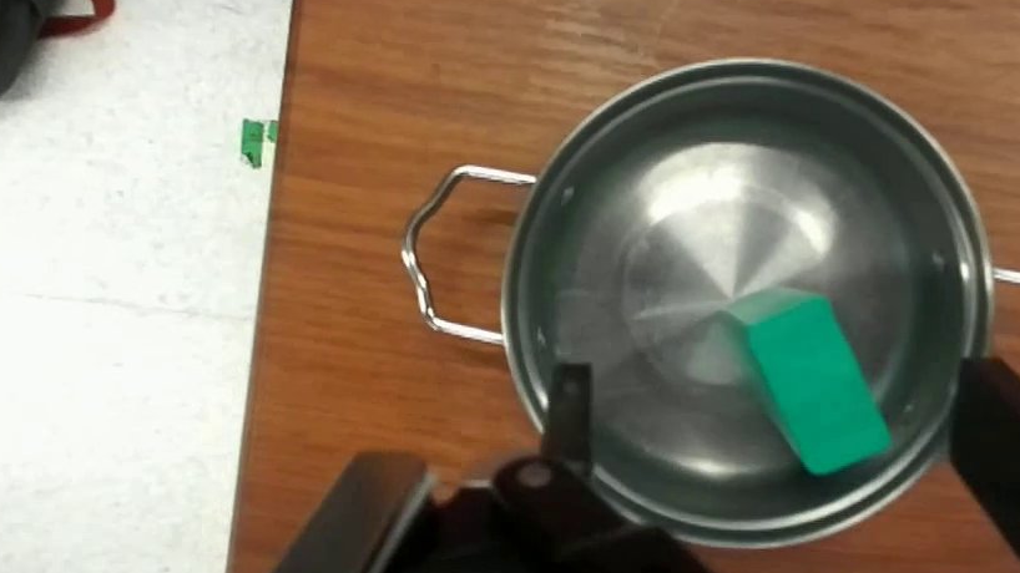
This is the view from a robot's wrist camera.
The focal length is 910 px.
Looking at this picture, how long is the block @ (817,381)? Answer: 1.6in
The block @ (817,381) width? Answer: 0.8in
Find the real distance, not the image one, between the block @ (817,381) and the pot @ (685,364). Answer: 1.4in
